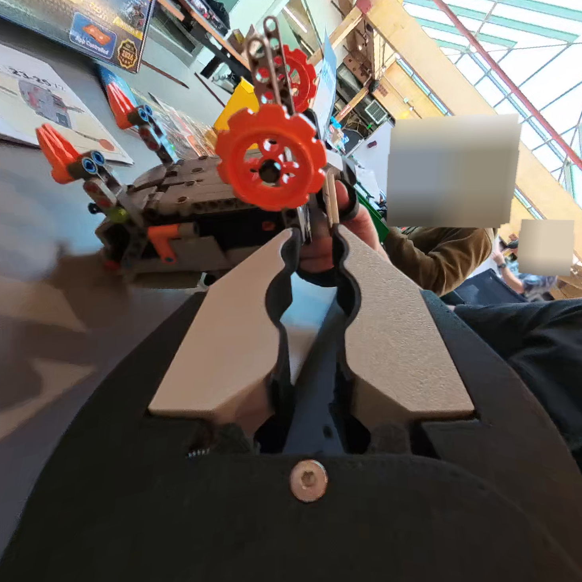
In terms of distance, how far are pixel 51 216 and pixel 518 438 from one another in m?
0.236

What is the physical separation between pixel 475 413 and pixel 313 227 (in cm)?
24.4

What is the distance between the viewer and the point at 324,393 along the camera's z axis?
0.248m

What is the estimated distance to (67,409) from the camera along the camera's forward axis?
0.143m

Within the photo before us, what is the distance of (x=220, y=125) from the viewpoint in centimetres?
58.5

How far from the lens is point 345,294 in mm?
105

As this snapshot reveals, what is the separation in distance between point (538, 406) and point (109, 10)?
18.39 inches

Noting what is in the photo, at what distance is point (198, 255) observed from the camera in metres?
0.182

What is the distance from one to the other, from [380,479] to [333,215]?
0.218m

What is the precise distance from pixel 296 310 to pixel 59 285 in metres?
0.218

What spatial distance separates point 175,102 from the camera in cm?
51.2

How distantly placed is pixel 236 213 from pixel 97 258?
0.316ft

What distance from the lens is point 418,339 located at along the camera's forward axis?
3.08 inches

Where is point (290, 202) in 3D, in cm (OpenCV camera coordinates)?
(0.1, -3.6, 12.1)

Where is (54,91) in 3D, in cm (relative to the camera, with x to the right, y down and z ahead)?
(-19.9, -17.3, 27.4)

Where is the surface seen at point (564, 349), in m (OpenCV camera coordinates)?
(0.260, 0.053, 0.287)

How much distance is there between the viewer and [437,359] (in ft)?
0.240

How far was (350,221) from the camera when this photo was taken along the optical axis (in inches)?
11.63
